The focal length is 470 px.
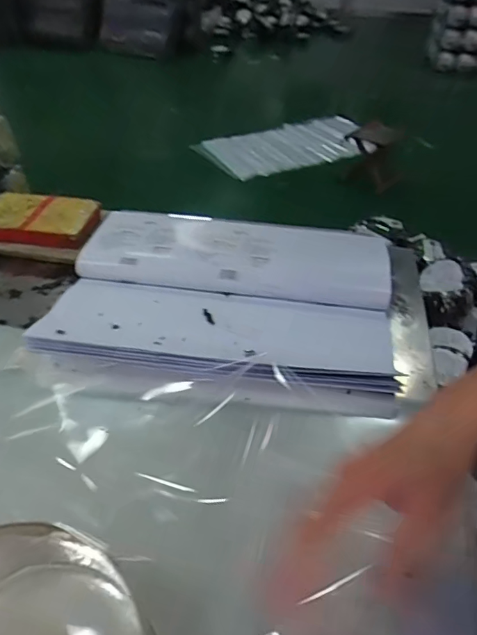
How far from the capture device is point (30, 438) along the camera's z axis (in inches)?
23.23

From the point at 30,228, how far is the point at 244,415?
0.476 m

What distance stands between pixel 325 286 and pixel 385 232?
4.587ft

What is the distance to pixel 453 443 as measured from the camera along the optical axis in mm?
298

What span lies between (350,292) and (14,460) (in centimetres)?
52.2

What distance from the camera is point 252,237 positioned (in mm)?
798

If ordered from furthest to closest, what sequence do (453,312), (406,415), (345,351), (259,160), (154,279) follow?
(259,160) → (453,312) → (154,279) → (345,351) → (406,415)

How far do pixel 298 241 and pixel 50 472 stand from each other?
1.631 ft

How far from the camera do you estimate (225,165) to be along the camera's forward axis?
2.689 m

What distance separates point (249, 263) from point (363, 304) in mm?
186

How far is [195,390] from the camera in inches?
23.67

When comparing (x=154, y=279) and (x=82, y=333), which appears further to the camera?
(x=154, y=279)

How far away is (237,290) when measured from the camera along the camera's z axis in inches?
29.04

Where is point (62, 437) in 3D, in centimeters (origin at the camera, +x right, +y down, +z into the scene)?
(-22.2, 15.1, 59.7)

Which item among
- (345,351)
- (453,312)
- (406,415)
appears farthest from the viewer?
(453,312)

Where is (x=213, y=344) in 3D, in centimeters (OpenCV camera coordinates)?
(-3.4, 3.6, 63.0)

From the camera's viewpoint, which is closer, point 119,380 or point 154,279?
point 119,380

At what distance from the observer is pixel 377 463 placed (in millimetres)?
294

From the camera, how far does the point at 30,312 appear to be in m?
0.713

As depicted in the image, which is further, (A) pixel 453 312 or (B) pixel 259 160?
(B) pixel 259 160

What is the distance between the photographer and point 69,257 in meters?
0.800

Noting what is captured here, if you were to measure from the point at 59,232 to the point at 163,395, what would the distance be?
0.363 metres

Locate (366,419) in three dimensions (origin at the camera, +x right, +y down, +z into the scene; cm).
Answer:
(16.0, 12.8, 59.2)
